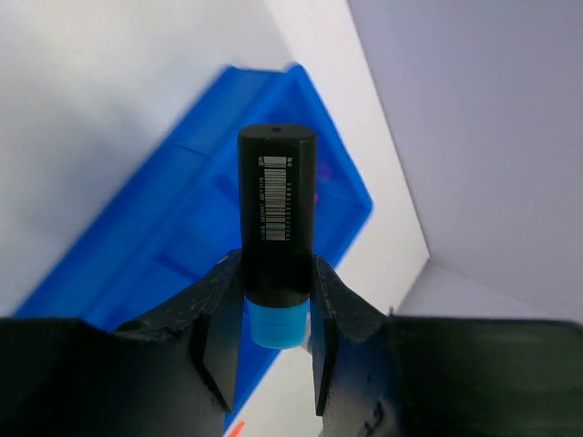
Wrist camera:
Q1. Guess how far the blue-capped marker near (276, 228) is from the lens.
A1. 0.125 metres

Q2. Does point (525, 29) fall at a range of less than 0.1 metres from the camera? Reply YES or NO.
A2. NO

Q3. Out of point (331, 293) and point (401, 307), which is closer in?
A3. Point (331, 293)

